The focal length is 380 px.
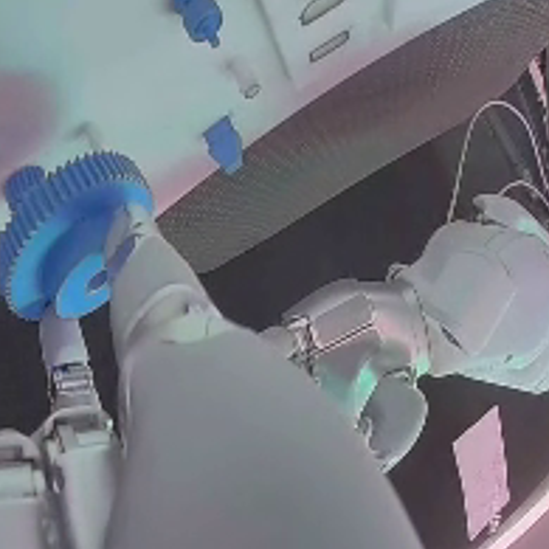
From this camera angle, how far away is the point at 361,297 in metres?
0.25

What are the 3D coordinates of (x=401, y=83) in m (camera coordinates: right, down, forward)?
(0.121, -0.144, 0.346)

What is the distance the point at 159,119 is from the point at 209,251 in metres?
0.39

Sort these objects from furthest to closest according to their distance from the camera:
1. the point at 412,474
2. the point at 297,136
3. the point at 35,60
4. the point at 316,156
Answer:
the point at 412,474 > the point at 316,156 > the point at 297,136 > the point at 35,60

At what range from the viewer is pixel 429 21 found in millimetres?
245

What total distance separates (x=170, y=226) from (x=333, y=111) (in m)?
0.18

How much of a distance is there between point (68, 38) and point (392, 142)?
0.50m

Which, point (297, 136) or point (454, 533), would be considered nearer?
point (297, 136)

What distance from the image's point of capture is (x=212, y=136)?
0.768 feet

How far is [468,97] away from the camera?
19.60 inches

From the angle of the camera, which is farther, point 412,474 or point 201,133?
point 412,474

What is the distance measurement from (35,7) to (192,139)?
0.480 ft

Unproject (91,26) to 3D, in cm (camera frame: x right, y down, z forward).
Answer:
(-5.8, -7.3, 11.5)

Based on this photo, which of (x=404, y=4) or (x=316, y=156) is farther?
(x=316, y=156)

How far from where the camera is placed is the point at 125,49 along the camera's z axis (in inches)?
5.35

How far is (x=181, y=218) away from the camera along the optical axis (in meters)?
0.37

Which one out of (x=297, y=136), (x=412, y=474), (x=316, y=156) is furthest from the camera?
(x=412, y=474)

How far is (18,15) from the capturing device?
0.09 meters

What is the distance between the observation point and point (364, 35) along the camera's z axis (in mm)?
218

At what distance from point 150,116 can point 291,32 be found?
0.08 m

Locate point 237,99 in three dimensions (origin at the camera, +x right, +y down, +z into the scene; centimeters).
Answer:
(-1.9, -8.5, 22.6)

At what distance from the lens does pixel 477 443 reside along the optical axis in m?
1.11

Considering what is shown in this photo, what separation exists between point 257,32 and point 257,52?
0.01 m
